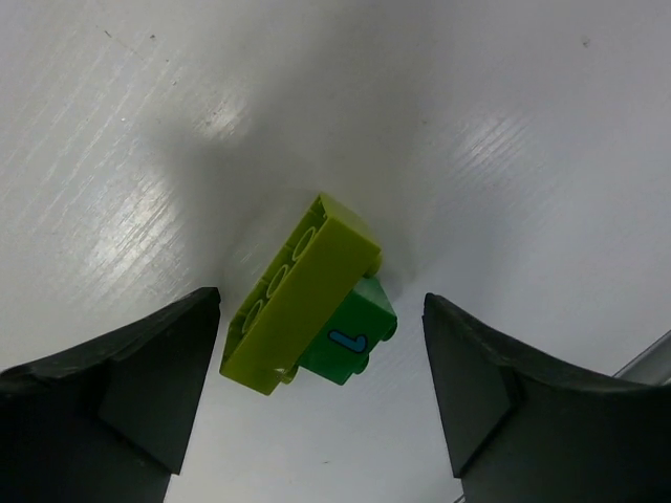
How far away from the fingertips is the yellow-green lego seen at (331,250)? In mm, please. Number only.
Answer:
34
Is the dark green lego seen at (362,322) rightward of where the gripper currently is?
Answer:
yes
